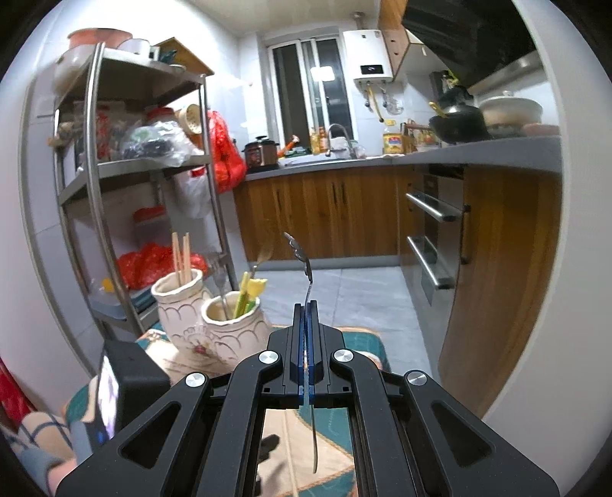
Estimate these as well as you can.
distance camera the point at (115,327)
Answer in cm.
67.7 centimeters.
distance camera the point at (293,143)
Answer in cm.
210.9 centimeters.
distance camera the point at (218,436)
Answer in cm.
4.3 centimeters.
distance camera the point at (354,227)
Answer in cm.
163.4 centimeters.
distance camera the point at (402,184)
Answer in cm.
127.0 centimeters.
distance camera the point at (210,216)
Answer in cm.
143.5 centimeters.
